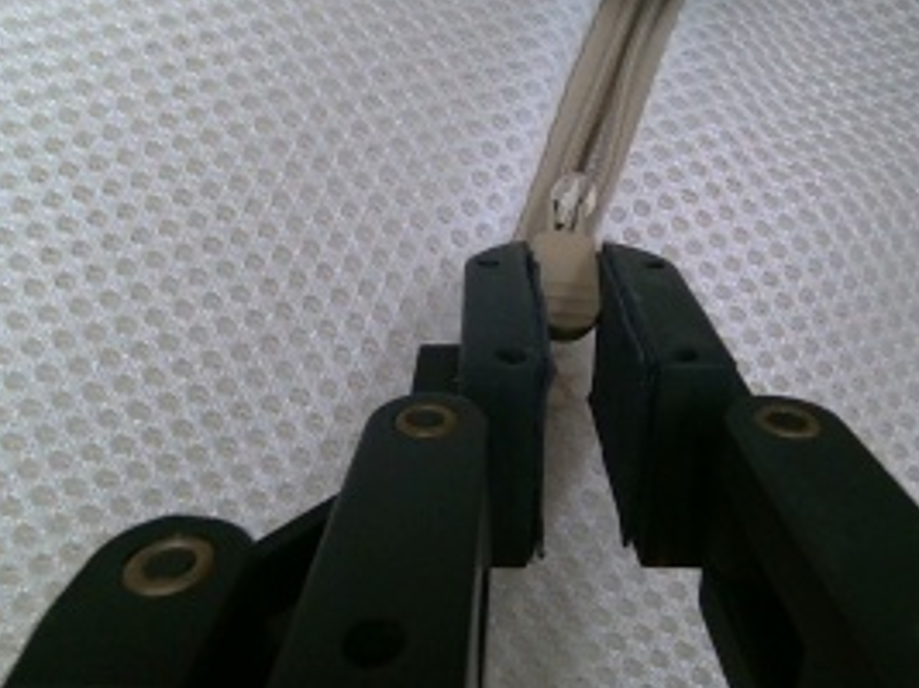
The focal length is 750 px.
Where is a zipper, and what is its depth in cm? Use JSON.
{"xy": [610, 77], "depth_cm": 13.5}
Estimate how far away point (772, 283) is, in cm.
13.0
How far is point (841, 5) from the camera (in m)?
0.15
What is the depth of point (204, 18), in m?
0.13
